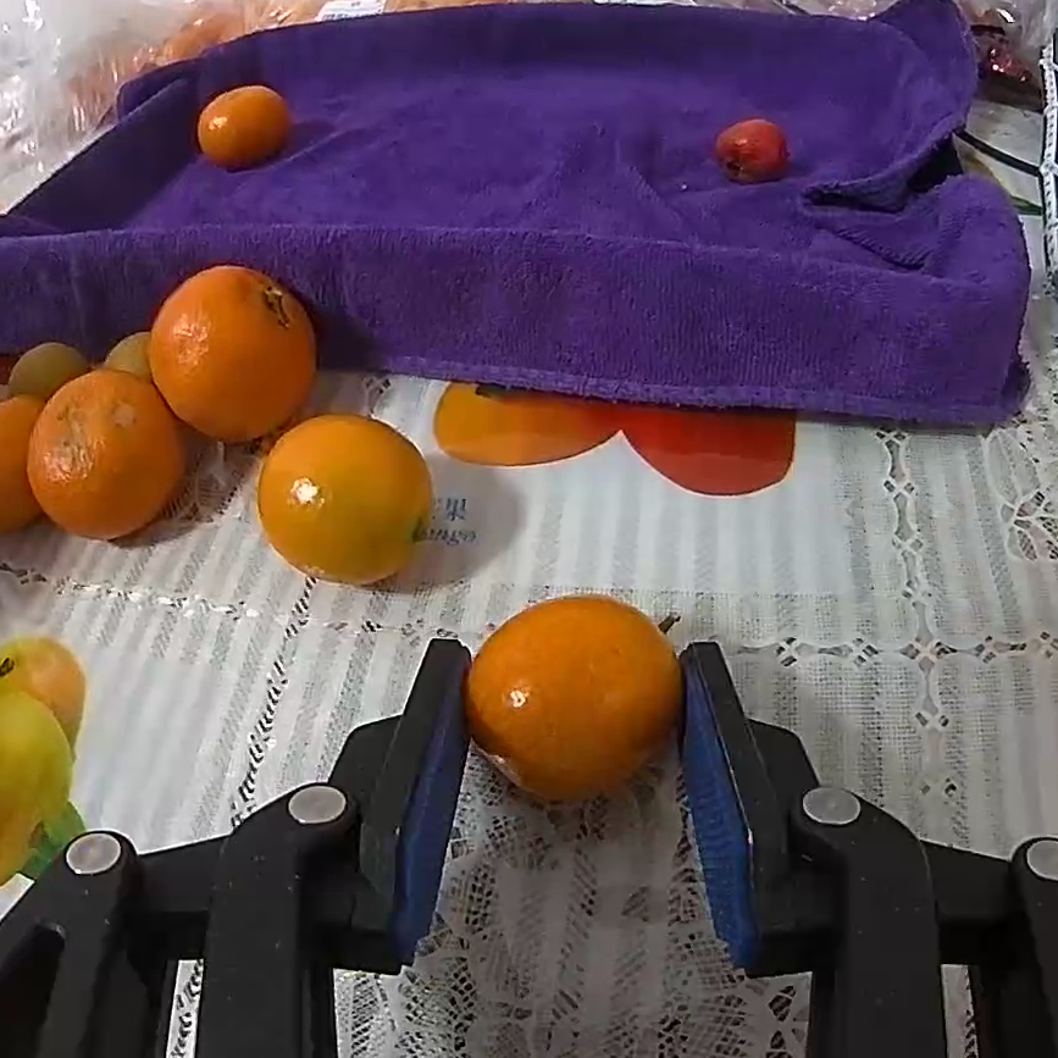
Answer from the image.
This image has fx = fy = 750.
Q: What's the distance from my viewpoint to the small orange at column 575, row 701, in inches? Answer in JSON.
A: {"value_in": 4.0}
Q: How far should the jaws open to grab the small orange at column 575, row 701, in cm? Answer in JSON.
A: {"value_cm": 3.2}
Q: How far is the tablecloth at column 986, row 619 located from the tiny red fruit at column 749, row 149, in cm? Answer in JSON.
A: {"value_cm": 15.9}
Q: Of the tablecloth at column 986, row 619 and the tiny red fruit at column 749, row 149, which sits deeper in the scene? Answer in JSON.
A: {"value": "tiny red fruit"}
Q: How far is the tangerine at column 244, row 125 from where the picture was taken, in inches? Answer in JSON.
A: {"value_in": 10.3}
